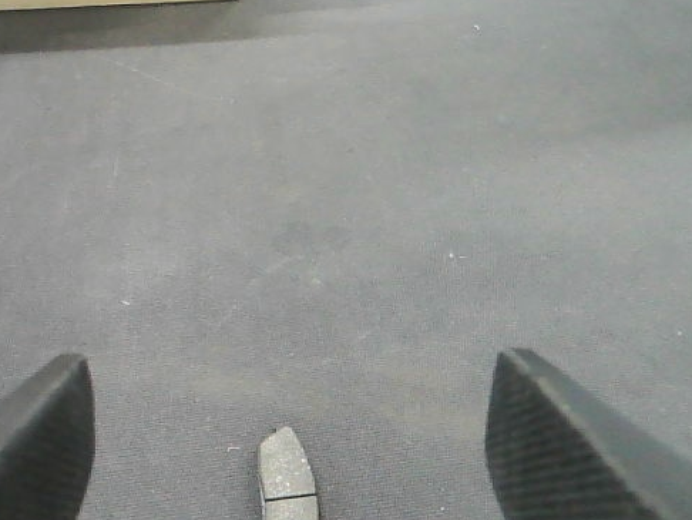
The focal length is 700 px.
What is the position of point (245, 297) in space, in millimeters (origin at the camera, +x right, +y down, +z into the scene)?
(-81, 30, 567)

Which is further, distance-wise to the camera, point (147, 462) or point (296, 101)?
point (296, 101)

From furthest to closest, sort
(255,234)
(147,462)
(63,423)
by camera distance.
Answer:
(255,234) → (147,462) → (63,423)

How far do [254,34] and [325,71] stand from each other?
0.129 m

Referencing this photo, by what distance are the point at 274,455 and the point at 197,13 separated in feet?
2.176

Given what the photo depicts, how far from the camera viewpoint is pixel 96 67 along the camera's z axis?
816mm

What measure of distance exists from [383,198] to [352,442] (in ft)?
0.827

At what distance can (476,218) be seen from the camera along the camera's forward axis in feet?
2.092

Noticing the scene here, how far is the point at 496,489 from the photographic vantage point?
12.2 cm

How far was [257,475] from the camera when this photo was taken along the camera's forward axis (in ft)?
1.511

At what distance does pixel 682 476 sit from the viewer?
86 mm

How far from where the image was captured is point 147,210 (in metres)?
0.640

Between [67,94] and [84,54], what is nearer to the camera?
[67,94]

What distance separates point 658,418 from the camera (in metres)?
0.501

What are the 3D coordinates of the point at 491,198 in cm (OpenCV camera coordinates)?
(13.4, -5.7, 65.7)

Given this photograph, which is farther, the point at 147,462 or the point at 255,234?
the point at 255,234

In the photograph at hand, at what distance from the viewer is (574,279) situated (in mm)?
588

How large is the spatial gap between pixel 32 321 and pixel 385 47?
530 mm

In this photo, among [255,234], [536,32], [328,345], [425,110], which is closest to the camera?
[328,345]

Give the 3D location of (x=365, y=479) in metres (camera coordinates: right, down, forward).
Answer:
(0.012, 0.140, 0.463)

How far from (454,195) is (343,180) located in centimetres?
10.5

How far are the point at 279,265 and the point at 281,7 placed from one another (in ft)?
1.579

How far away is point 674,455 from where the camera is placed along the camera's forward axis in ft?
0.295
